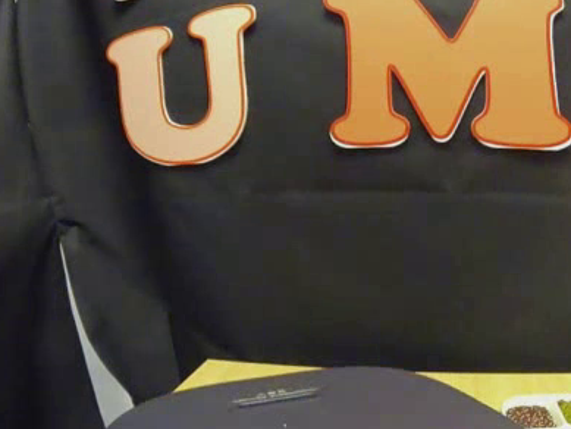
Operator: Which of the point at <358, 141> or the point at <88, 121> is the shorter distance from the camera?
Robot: the point at <358, 141>
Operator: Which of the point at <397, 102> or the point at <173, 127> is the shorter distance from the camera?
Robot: the point at <397, 102>
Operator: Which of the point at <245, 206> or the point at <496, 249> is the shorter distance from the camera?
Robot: the point at <496, 249>
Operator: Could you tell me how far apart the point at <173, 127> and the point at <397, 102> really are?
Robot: 15.6 inches
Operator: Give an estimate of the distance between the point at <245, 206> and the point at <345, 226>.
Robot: 7.0 inches
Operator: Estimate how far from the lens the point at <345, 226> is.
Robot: 28.4 inches
